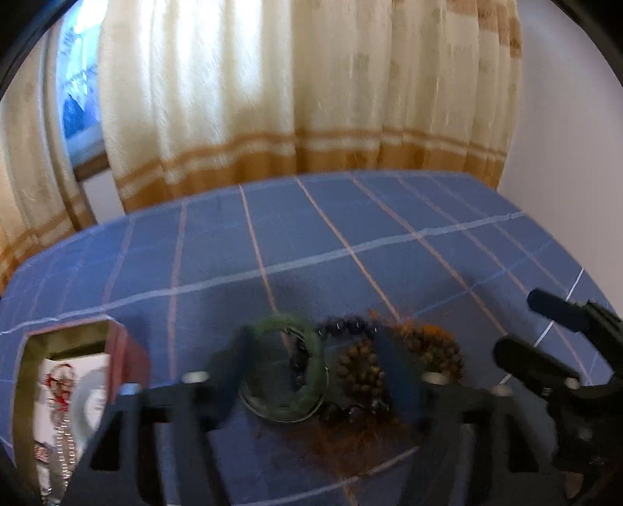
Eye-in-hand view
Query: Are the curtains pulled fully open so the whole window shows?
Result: No, the curtains cover most of the window.
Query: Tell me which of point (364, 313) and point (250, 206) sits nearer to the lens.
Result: point (364, 313)
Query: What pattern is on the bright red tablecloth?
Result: The tablecloth is blue, not red, and it has a pattern of pale and tan lines.
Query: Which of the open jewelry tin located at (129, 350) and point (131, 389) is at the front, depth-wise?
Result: point (131, 389)
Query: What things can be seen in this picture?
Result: Gripper fingers, a green bangle, dark beads, brown beads, an open box of jewelry, a covered table, curtains, a window and a wall.
